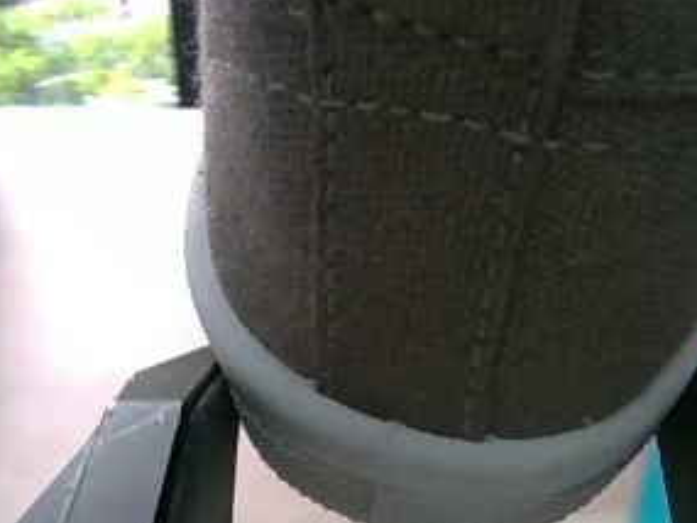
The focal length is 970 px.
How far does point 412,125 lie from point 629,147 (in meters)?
0.014

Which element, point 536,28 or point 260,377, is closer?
point 536,28

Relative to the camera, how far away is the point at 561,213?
0.063 meters

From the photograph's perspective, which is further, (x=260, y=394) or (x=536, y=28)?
(x=260, y=394)

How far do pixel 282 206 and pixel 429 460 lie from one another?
2.4 cm

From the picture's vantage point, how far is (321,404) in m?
0.078

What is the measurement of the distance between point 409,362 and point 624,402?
1.8cm

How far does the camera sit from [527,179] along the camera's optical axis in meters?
0.061

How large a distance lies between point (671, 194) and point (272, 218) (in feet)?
0.089

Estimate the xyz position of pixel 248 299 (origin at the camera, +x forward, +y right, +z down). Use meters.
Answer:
(0.077, -0.008, 0.003)

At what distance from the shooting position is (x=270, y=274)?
0.238 ft

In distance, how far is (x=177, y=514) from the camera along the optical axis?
0.227 ft

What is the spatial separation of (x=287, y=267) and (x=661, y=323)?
0.027 metres

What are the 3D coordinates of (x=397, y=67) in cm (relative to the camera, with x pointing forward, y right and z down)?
(6.0, 0.3, -1.2)

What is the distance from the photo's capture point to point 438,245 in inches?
2.57

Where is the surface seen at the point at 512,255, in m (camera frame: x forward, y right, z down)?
(0.065, 0.011, 0.000)

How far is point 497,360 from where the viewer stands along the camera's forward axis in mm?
70

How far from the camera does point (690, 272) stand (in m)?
0.066

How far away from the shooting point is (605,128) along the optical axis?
0.194 feet

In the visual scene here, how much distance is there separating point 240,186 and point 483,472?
30 mm
